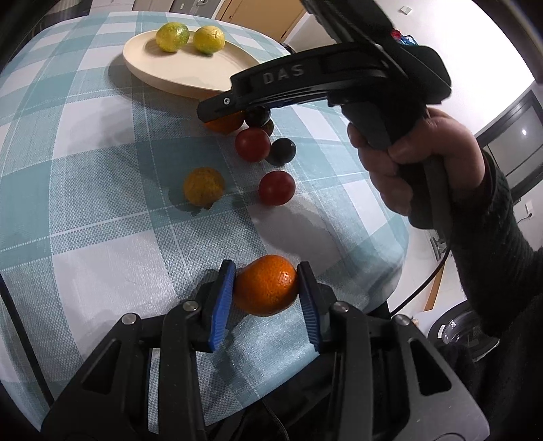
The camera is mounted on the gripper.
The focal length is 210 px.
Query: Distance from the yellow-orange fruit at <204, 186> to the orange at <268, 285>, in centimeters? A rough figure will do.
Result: 8 cm
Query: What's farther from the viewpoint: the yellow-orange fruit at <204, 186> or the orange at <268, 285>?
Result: the yellow-orange fruit
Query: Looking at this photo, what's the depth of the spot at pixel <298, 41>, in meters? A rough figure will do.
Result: 1.97 m
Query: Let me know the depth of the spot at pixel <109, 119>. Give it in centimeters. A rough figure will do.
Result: 14 cm
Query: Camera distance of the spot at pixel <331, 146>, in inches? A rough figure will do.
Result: 12 in
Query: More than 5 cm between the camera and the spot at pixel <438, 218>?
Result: yep
